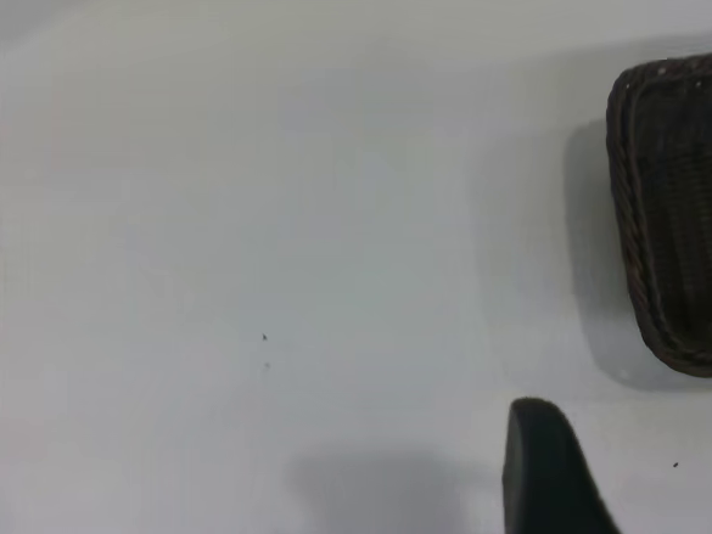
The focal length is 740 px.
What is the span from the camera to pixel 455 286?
0.545 metres

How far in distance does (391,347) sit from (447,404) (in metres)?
0.057

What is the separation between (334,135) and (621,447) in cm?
30.9

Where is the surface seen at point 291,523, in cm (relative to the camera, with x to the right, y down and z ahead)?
(-4.4, 17.7, 51.3)

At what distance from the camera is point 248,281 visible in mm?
559

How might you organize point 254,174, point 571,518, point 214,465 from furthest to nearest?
point 254,174 → point 214,465 → point 571,518

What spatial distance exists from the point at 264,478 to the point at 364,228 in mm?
196

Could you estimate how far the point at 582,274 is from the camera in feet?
1.768

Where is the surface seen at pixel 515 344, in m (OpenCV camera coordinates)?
(0.114, 0.056, 0.530)

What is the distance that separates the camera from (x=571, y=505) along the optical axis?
0.091 m

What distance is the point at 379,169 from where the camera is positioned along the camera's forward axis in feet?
1.877

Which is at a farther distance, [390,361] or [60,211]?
[60,211]

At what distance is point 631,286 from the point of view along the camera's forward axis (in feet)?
1.461

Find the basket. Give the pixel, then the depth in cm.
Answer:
(684,214), 53.1 cm

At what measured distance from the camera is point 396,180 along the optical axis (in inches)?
22.39

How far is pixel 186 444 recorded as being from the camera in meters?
0.533

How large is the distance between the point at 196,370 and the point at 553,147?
12.33 inches

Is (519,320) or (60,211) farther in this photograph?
(60,211)
